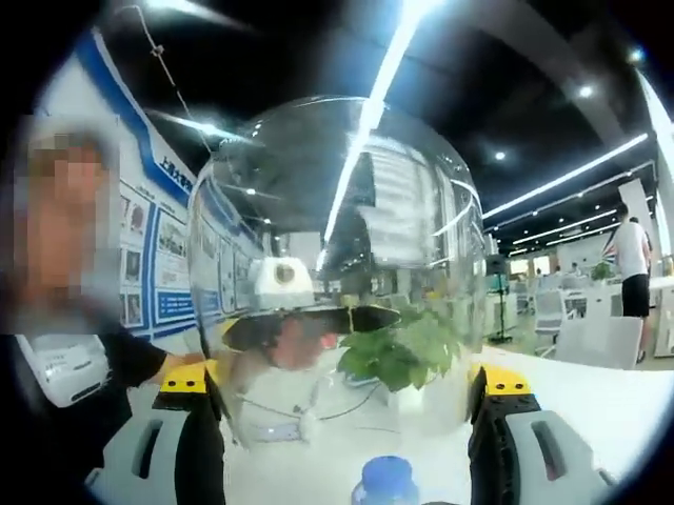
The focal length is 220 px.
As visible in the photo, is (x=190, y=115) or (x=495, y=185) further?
(x=495, y=185)

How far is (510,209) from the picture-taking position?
3436mm

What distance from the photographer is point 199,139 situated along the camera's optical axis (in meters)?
1.886

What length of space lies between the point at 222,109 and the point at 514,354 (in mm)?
3013

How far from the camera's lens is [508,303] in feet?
10.477

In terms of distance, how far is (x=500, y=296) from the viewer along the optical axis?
3.155 metres

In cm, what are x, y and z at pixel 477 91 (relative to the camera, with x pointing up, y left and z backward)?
(165.1, -128.3, -143.4)

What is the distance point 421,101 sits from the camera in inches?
68.83

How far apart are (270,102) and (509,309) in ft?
15.198

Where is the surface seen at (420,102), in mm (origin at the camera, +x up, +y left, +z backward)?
(1583, -748, -1762)

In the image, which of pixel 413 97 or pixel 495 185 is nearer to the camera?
pixel 413 97

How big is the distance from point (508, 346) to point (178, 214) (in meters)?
4.717

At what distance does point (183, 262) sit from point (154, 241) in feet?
2.017

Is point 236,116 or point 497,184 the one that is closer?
point 236,116

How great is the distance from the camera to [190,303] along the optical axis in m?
2.122

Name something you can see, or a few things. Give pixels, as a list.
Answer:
- clear glass dome cover [337,263]
- white table [590,405]
- blue-capped Mizone bottle [388,486]
- leafy green plant [405,351]

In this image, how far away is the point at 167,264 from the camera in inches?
66.89

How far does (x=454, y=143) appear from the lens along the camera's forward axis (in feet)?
7.427
